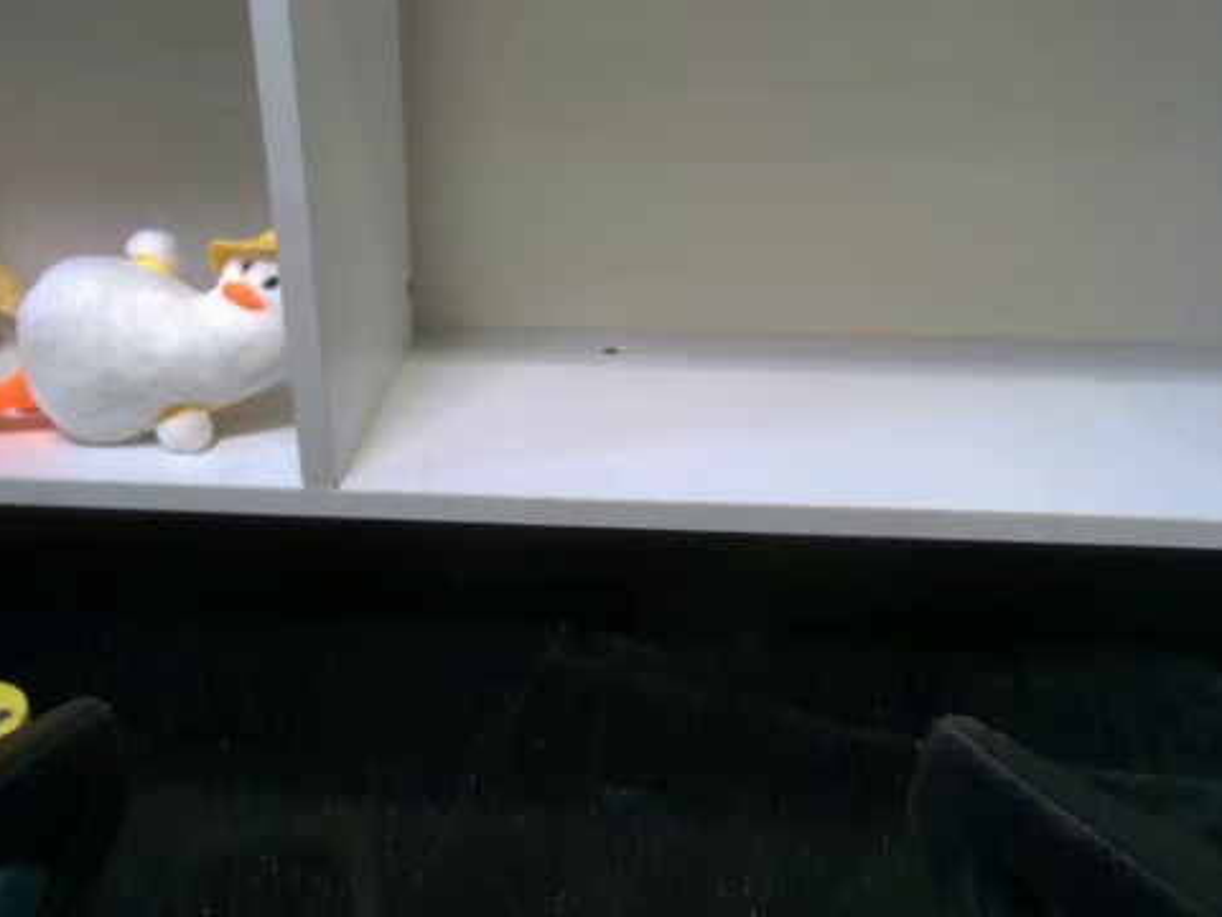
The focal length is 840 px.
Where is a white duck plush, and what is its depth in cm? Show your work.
Position in the image: (148, 352)
Edges: (91, 442), (95, 259)
Apparent span = sqrt((95 - 91)**2 + (442 - 259)**2) = 183 px
Real span ~ 7.7 cm
Distance from the camera = focal length * real span / apparent span = 840 * 7.7 / 183 = 35.3 cm
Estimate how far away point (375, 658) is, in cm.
36.8
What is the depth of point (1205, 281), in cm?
46.2
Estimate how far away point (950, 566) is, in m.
0.42
